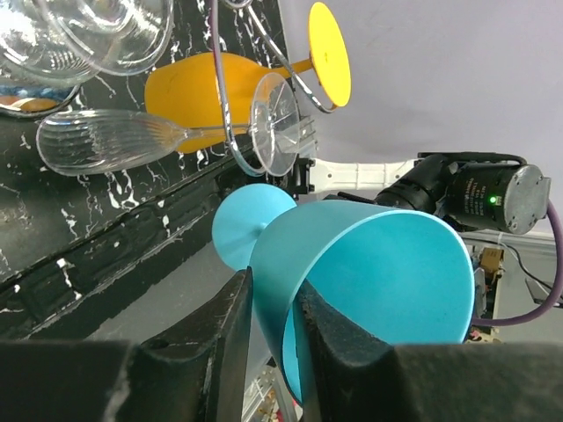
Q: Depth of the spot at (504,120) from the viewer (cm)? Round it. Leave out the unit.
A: 66
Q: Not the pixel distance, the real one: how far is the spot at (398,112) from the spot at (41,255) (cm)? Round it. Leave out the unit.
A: 72
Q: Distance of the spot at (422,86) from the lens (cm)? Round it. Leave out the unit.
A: 72
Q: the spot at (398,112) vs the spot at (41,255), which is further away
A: spot at (398,112)
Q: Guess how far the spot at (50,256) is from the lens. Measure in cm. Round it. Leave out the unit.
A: 43
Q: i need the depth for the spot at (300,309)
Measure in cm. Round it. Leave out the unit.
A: 9
